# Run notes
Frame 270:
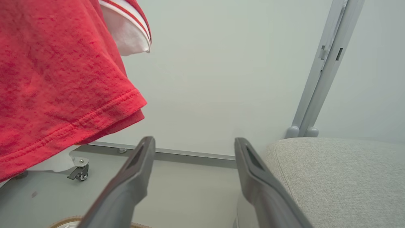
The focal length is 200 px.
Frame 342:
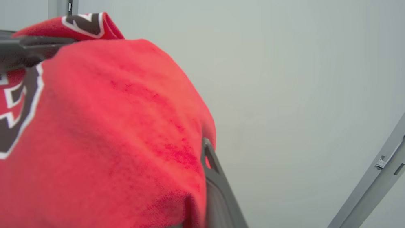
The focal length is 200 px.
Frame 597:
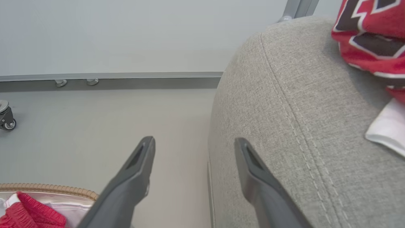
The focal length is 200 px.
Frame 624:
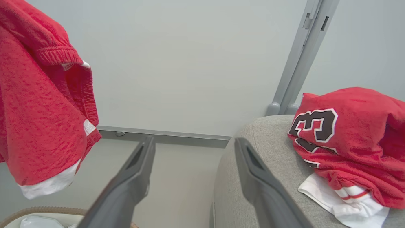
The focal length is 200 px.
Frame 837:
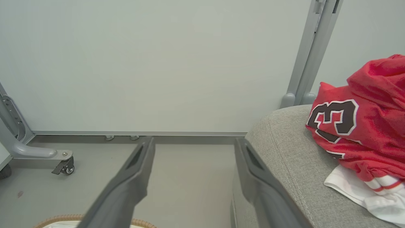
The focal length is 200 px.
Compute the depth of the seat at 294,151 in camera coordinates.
Approximately 29.7 cm.
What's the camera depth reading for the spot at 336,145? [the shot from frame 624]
Approximately 23.6 cm.
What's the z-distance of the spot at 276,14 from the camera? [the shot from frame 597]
Approximately 50.4 cm.
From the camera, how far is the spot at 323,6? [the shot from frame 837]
Approximately 53.9 cm.
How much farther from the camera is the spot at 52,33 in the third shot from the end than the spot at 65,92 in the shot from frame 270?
32.1 cm.
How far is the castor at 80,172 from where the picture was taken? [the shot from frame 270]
Approximately 67.4 cm.
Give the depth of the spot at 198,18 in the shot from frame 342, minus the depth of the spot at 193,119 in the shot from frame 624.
-17.2 cm.
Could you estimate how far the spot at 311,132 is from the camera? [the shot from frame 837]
Approximately 31.4 cm.
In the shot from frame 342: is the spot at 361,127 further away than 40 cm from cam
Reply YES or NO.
YES.
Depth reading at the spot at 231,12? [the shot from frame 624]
Approximately 54.4 cm.
